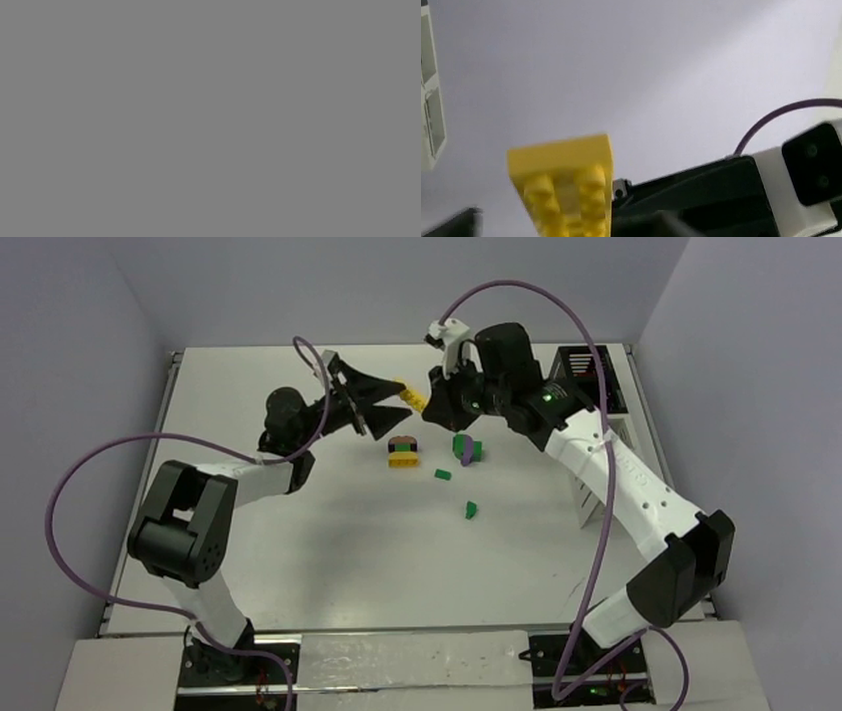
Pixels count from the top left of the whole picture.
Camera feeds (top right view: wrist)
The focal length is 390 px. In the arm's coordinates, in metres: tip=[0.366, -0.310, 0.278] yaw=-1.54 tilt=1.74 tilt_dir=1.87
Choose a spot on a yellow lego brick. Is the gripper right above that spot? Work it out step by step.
Yellow lego brick: at (566, 190)
Spot straight below the gripper: (564, 214)
Offset right in the image ~ 0.015 m
Offset up in the image ~ -0.023 m, after correcting for the viewing angle (in raw pixels, the point is above the landing spot)
Image right, in the arm's axes = (cos(yaw), sin(yaw)) = (cos(-1.54), sin(-1.54)) = (0.031, -1.000)
Image up, in the arm's axes = (-sin(yaw), cos(yaw)) = (1.000, 0.031)
Move = offset right * image right + offset up * image up = 0.015 * (0.031, -1.000) + (-0.023) * (1.000, 0.031) = (-0.023, -0.016) m
Target = tip + move = (0.366, -0.310) + (-0.023, -0.016) = (0.343, -0.326) m
Distance to move = sqrt((-0.023)**2 + (-0.016)**2) = 0.028 m
Lined up (within 0.02 m)? 0.028 >= 0.02, so no
